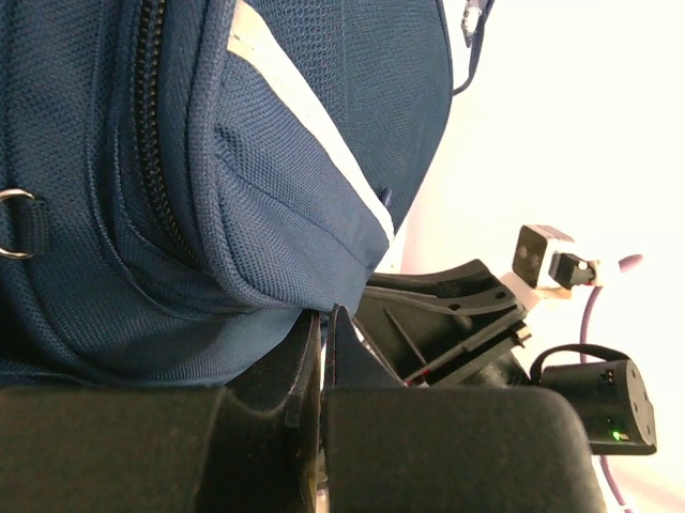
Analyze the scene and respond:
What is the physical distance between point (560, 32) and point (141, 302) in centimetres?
65.3

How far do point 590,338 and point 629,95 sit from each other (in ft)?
1.174

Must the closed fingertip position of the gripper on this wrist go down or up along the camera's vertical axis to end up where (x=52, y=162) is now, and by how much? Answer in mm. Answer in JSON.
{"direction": "up", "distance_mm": 40}

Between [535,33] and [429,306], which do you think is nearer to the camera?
[429,306]

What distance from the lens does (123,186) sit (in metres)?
0.097

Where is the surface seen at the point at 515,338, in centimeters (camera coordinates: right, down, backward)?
(11.1, 5.0, -27.4)

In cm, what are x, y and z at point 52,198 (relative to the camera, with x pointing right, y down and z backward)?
(-6.6, -1.4, -9.3)

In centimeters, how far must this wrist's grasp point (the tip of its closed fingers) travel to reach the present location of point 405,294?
14.6

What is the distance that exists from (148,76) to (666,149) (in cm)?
67.1

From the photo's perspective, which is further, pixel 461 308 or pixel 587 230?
pixel 587 230

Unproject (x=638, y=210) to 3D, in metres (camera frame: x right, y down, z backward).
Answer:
(0.411, -0.073, -0.583)

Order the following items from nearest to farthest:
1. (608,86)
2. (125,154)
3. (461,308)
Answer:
1. (125,154)
2. (461,308)
3. (608,86)

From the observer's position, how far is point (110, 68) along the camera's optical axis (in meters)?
0.086

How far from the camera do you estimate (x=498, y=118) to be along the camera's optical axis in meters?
0.620

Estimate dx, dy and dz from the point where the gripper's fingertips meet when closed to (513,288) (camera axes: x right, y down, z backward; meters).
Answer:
(0.133, 0.001, -0.168)

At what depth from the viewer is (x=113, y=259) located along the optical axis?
105mm

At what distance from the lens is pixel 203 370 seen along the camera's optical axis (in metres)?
0.144

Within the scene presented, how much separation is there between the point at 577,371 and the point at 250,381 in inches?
11.41

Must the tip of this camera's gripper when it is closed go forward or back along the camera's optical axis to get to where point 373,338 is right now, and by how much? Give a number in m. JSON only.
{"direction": "forward", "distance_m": 0.143}

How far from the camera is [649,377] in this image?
63.8 centimetres

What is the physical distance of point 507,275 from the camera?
33.4 centimetres

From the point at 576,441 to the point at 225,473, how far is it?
31 millimetres

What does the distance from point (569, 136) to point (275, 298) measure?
0.613 metres

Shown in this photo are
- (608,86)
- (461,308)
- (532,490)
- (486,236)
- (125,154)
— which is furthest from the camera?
(486,236)

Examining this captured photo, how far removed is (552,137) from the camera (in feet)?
1.969

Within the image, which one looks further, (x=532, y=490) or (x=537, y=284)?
(x=537, y=284)

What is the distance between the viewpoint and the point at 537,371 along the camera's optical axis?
320 mm
